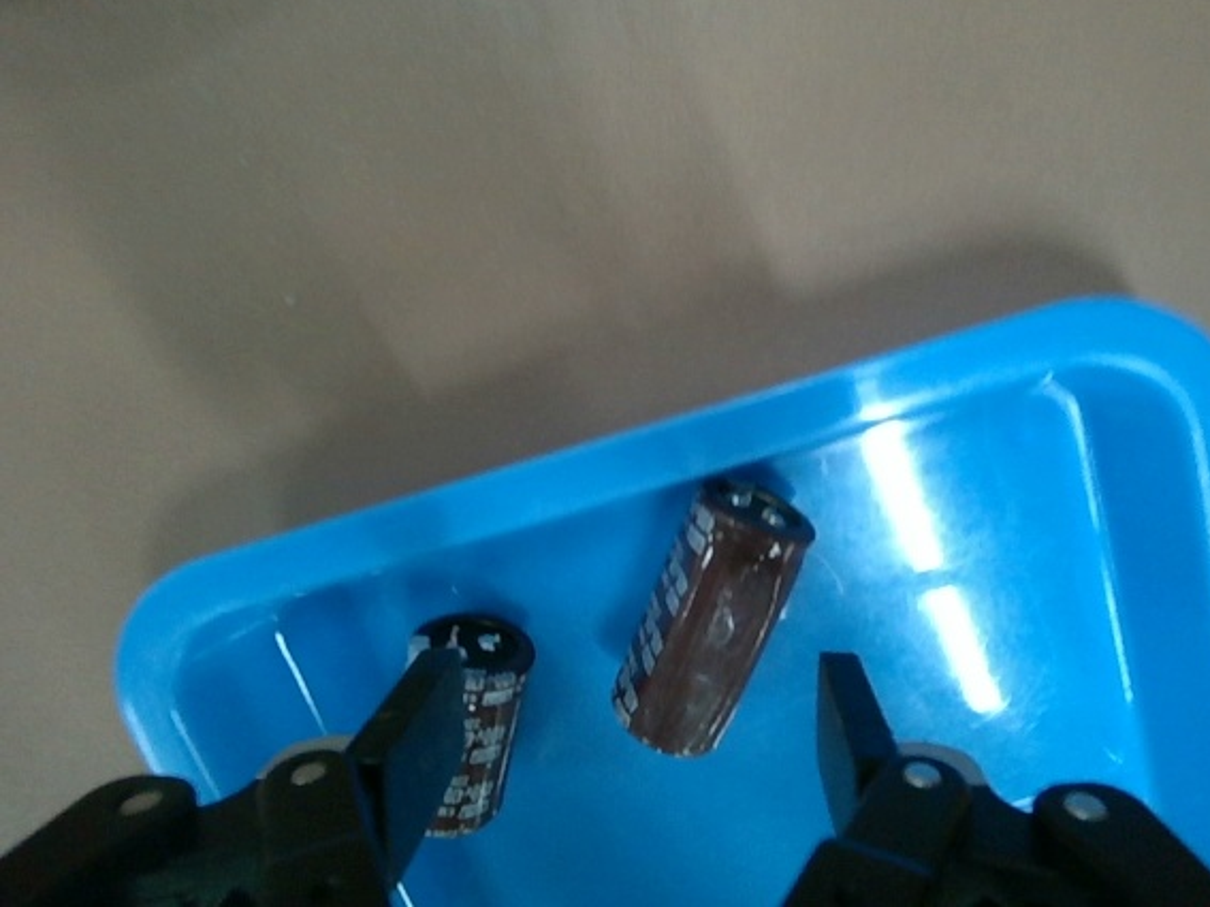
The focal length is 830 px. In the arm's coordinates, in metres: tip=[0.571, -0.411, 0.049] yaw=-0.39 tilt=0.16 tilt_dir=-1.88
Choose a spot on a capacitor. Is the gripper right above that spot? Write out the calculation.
Capacitor: pixel (718, 598)
Spot straight below the gripper: (644, 635)
Offset right in the picture: about 0.017 m
Offset up in the picture: about 0.014 m
Picture right, in the arm's axes = (cos(yaw), sin(yaw)) = (cos(-0.39), sin(-0.39)) = (0.925, -0.380)
Picture up, in the arm's axes = (-sin(yaw), cos(yaw)) = (0.380, 0.925)
Move = offset right * picture right + offset up * picture up = 0.017 * (0.925, -0.380) + 0.014 * (0.380, 0.925) = (0.021, 0.006) m
Target = tip + move = (0.571, -0.411) + (0.021, 0.006) = (0.592, -0.405) m
Length of the move = sqrt(0.021^2 + 0.006^2) = 0.022 m
Lined up (within 0.02 m)? 0.022 >= 0.02, so no
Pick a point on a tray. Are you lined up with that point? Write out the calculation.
Tray: pixel (1027, 489)
Spot straight below the gripper: (644, 635)
Offset right in the picture: about 0.096 m
Offset up in the picture: about 0.027 m
Picture right, in the arm's axes = (cos(yaw), sin(yaw)) = (cos(-0.39), sin(-0.39)) = (0.925, -0.380)
Picture up, in the arm's axes = (-sin(yaw), cos(yaw)) = (0.380, 0.925)
Move = offset right * picture right + offset up * picture up = 0.096 * (0.925, -0.380) + 0.027 * (0.380, 0.925) = (0.099, -0.012) m
Target = tip + move = (0.571, -0.411) + (0.099, -0.012) = (0.670, -0.423) m
Length of the move = sqrt(0.099^2 + (-0.012)^2) = 0.100 m
Lined up (within 0.02 m)? 0.100 >= 0.02, so no
